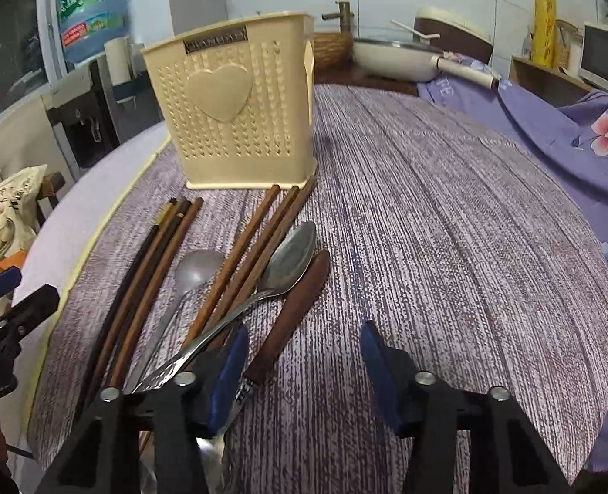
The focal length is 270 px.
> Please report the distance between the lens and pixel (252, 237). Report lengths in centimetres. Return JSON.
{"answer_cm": 20}
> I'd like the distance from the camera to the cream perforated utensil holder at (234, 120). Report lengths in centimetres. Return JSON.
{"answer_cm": 20}
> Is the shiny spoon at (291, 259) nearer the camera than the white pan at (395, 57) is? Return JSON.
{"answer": true}
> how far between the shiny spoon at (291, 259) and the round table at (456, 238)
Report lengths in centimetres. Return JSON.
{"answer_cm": 13}
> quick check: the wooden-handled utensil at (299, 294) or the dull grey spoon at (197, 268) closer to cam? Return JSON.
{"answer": "wooden-handled utensil"}
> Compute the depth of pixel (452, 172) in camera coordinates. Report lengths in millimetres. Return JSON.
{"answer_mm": 259}
